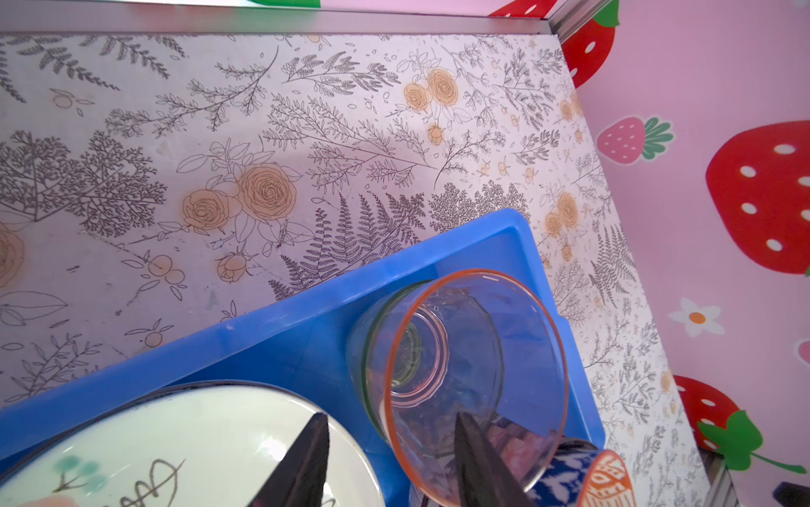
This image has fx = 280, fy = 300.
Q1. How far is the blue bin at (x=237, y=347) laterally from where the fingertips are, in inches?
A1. 2.2 inches to the left

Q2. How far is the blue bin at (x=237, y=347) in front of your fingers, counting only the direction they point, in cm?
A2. 2.1 centimetres

